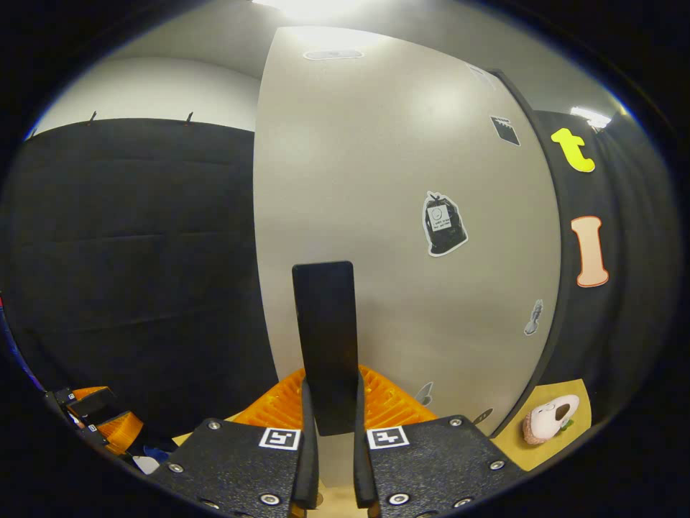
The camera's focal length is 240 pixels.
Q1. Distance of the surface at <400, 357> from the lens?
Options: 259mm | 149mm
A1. 149mm

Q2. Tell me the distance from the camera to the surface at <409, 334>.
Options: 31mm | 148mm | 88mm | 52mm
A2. 148mm

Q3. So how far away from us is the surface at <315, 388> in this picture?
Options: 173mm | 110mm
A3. 110mm

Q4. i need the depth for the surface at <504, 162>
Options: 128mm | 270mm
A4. 128mm

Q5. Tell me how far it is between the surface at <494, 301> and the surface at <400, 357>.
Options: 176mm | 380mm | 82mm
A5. 82mm

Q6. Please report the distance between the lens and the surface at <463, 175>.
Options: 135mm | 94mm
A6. 135mm

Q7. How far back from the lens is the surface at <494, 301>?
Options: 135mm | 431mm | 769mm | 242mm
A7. 135mm

